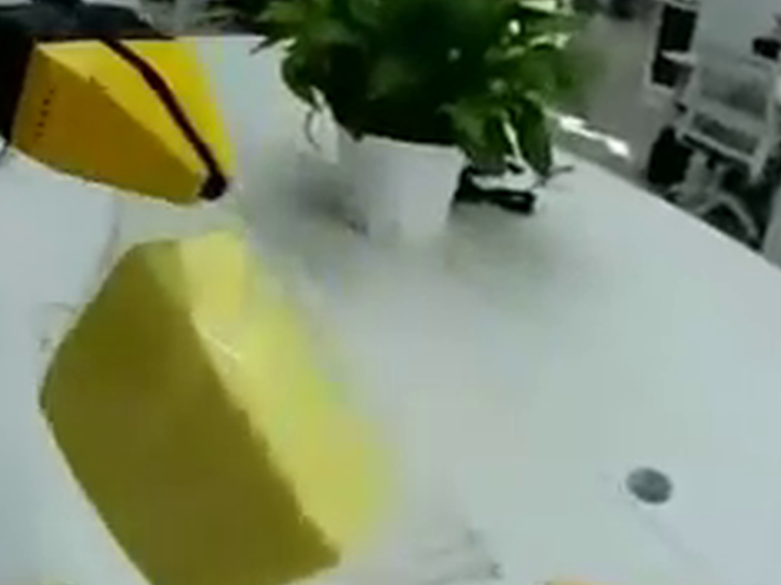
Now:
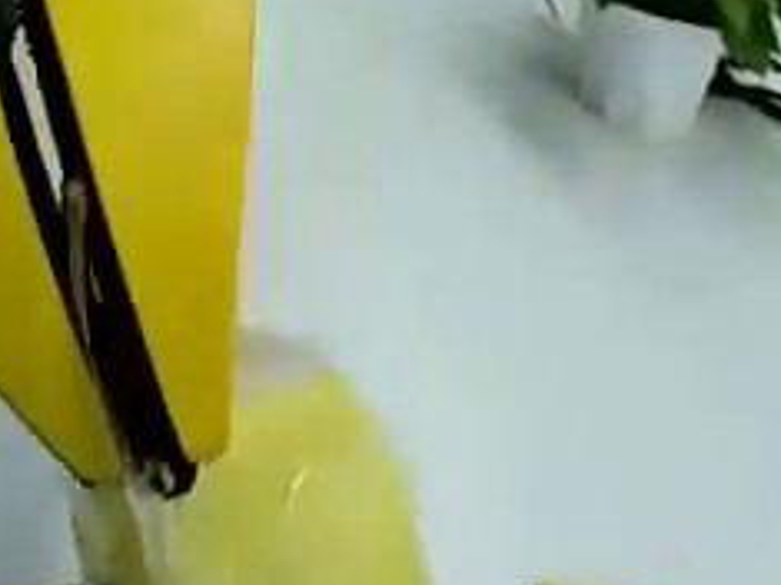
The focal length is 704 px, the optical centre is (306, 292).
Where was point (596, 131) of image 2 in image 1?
[361, 244]
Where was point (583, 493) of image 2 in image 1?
[407, 515]
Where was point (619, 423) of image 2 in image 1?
[423, 461]
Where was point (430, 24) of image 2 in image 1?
hidden
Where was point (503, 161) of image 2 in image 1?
[287, 278]
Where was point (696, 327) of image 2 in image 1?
[471, 382]
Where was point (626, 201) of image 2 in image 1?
[395, 296]
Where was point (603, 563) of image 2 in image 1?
[438, 561]
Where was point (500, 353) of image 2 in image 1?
hidden
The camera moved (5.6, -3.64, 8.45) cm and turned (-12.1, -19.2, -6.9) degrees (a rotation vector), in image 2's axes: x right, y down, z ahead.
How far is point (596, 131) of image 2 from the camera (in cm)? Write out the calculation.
In image 1: (361, 244)
Lens distortion: too large to triangulate
Depth by eye ≈ 62.3 cm
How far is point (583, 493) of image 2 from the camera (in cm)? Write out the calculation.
In image 1: (407, 515)
Lens distortion: too large to triangulate
Depth by eye ≈ 34.9 cm
